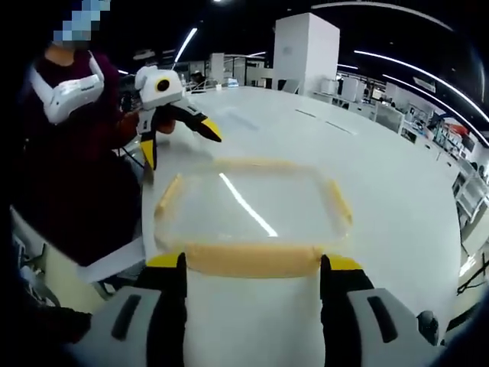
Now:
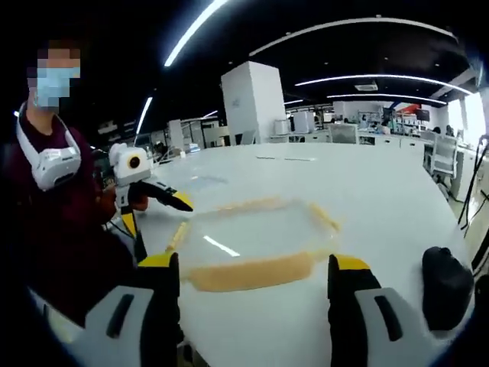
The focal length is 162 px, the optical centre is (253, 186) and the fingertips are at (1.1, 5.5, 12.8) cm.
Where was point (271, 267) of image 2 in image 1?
[268, 258]
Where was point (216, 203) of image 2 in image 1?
[240, 152]
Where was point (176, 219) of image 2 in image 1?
[198, 154]
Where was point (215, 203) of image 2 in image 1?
[239, 152]
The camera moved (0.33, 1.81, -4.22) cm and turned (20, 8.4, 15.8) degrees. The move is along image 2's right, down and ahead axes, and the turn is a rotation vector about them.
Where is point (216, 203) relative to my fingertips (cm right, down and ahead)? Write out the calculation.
Same point in image 1: (240, 152)
Lens distortion: too large to triangulate
Estimated depth ≈ 32.4 cm
Right of the camera ≈ -7.6 cm
Down from the camera ≈ 3.6 cm
Offset = (right, down, depth) - fingertips = (-7.6, 3.6, 32.4) - (1.1, 5.5, 12.8) = (-8.7, -1.9, 19.6) cm
Between the fingers? no
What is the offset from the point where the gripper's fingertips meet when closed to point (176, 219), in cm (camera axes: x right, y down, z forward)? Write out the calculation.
Same point in image 1: (198, 154)
Lens distortion: too large to triangulate
Estimated depth ≈ 27.7 cm
Right of the camera ≈ -14.7 cm
Down from the camera ≈ 6.2 cm
Offset = (right, down, depth) - fingertips = (-14.7, 6.2, 27.7) - (1.1, 5.5, 12.8) = (-15.8, 0.7, 14.9) cm
Between the fingers? no
